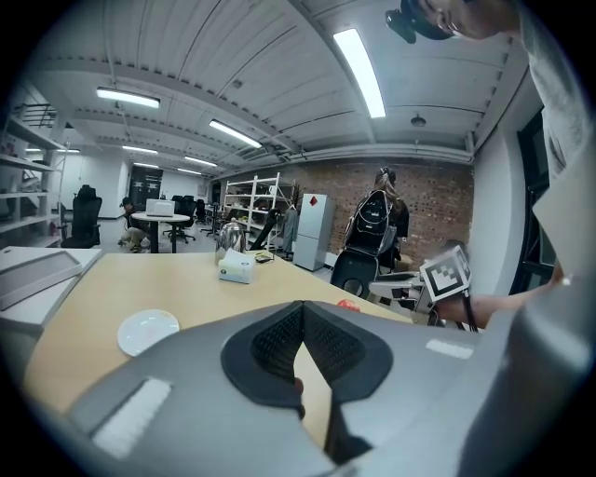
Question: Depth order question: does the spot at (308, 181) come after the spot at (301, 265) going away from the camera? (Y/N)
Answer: Y.

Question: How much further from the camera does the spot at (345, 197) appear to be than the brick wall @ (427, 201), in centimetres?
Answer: About 95 centimetres.

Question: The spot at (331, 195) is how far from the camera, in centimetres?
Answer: About 307 centimetres.

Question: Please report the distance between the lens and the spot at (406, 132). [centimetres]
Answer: About 181 centimetres.

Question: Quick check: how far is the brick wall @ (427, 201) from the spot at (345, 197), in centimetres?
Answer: About 159 centimetres.

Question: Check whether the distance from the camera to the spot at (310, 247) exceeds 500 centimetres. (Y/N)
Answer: N.

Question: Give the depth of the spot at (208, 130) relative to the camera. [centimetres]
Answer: About 267 centimetres.

